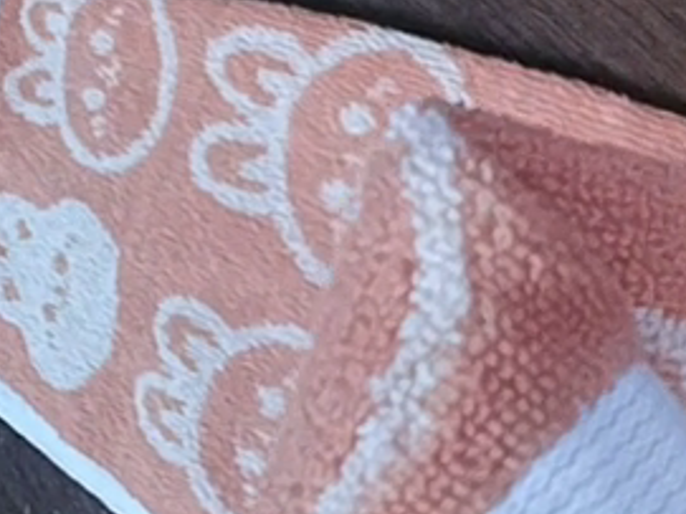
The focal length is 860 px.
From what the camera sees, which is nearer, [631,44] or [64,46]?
[631,44]

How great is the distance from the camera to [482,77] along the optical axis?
0.479ft

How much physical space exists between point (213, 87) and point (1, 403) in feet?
0.41

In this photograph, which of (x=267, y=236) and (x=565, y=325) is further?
(x=267, y=236)

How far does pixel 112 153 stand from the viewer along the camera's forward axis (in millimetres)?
204

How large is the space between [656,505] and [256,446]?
118 millimetres

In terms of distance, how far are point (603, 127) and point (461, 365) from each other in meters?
0.08

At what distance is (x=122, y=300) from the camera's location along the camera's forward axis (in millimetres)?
201

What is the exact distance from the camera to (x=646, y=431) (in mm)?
69

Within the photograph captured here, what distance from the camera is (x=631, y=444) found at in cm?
6.9

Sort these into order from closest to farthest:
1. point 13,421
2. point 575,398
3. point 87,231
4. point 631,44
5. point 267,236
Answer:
1. point 575,398
2. point 631,44
3. point 267,236
4. point 87,231
5. point 13,421

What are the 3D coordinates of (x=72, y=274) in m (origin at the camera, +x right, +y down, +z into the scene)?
(-0.070, 0.004, 0.215)

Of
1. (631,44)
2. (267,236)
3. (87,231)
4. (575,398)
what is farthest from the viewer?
(87,231)

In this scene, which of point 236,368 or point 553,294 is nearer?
point 553,294

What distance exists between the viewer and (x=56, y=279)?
21.9 cm

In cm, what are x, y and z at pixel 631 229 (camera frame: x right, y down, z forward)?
(3.1, -0.3, 8.9)

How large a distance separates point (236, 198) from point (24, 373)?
9.6cm

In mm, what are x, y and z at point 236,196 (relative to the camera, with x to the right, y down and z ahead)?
(-22, -13, 178)

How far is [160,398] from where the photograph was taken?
0.19 m

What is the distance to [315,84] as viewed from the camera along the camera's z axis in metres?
0.17

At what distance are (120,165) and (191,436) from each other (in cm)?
6.7

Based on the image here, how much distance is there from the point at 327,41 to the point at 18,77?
10.5 cm

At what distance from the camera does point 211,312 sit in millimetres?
183
